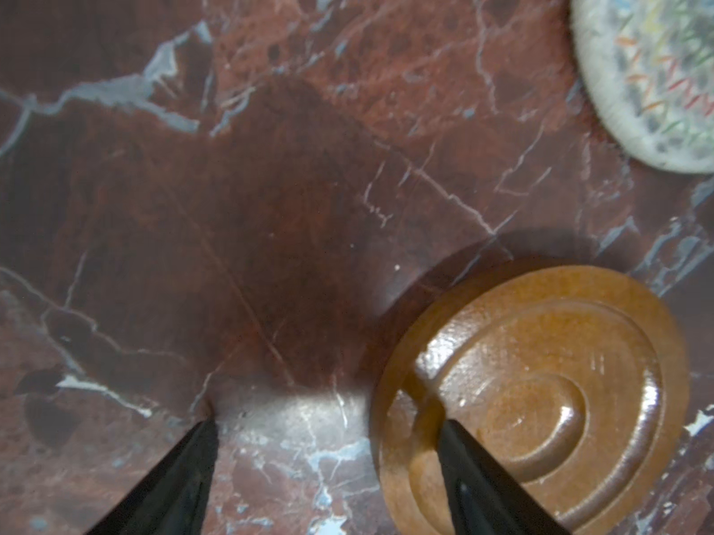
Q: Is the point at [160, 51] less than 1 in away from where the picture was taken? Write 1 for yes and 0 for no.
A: 0
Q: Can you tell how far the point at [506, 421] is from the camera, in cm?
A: 11.0 cm.
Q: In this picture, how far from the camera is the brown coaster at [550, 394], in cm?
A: 11.1 cm.
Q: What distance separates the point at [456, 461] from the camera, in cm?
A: 8.6 cm.
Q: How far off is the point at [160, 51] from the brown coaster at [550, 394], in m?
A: 0.151 m.
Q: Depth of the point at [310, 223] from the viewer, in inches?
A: 3.3 in.
